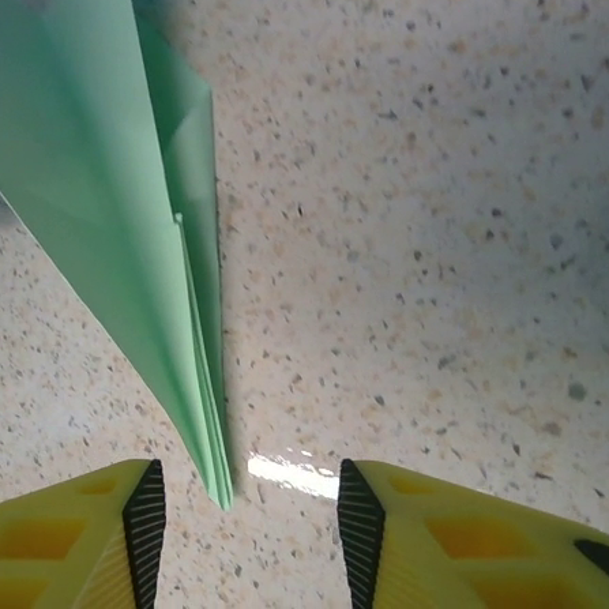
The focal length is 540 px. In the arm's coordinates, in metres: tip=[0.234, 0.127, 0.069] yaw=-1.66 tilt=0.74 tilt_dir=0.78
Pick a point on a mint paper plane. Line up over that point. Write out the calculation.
Mint paper plane: at (98, 151)
Going straight down, the gripper lands at: (385, 411)
Gap right in the picture ≈ -0.096 m
Gap up in the picture ≈ 0.082 m
Picture right, in the arm's axes = (cos(yaw), sin(yaw)) = (cos(-1.66), sin(-1.66)) = (-0.089, -0.996)
Picture up, in the arm's axes = (-sin(yaw), cos(yaw)) = (0.996, -0.089)
Move = gap right · picture right + gap up · picture up = -0.096 · (-0.089, -0.996) + 0.082 · (0.996, -0.089) = (0.090, 0.088) m
Target = tip + move = (0.234, 0.127) + (0.090, 0.088) = (0.324, 0.215) m
Length of the move = √(0.090² + 0.088²) = 0.126 m
Already lined up (within 0.02 m)? 0.126 ≥ 0.02, so no
